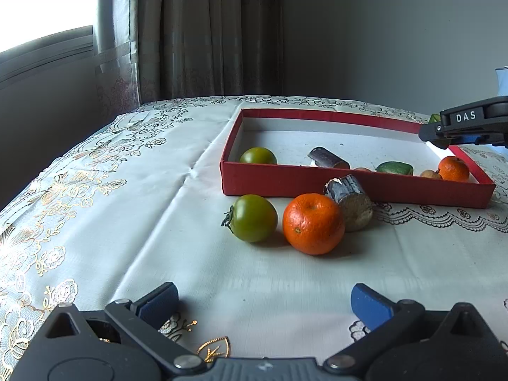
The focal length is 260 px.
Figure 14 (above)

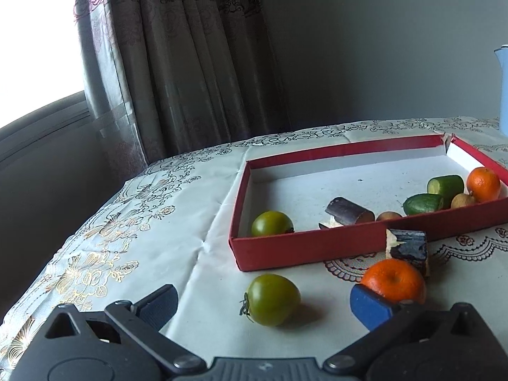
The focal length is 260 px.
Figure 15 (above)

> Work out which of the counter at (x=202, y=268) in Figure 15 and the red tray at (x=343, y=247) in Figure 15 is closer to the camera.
The red tray
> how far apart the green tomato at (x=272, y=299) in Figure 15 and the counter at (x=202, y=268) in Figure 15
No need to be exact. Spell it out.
One hundred four millimetres
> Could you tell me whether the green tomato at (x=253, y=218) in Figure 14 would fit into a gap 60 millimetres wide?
Yes
